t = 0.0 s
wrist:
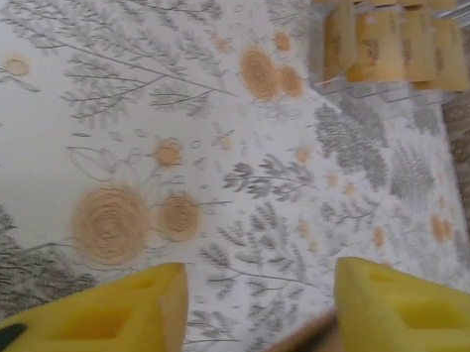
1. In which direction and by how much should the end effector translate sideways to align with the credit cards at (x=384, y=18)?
13.1cm to the right
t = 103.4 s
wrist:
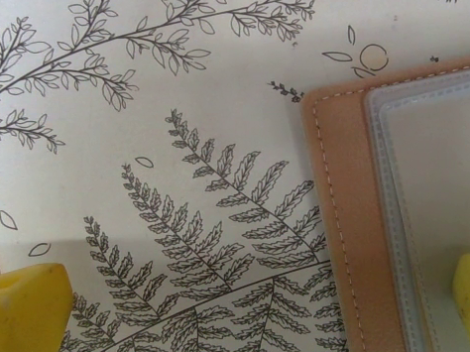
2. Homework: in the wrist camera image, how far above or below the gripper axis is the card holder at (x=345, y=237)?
0.5cm up
